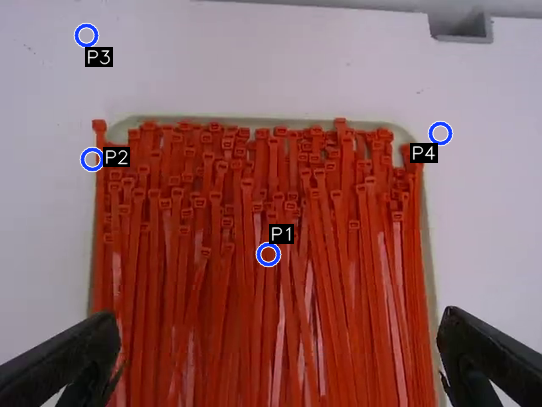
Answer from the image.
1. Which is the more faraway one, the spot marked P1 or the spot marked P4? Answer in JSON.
{"estimate": "spot marked P4"}
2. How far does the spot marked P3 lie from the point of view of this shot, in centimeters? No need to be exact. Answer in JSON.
{"estimate_cm": 28}
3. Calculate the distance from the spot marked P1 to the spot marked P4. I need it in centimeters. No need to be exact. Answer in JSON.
{"estimate_cm": 19}
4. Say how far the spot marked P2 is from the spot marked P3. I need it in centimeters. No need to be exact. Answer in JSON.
{"estimate_cm": 11}
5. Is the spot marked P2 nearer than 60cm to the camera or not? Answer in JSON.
{"estimate": true}
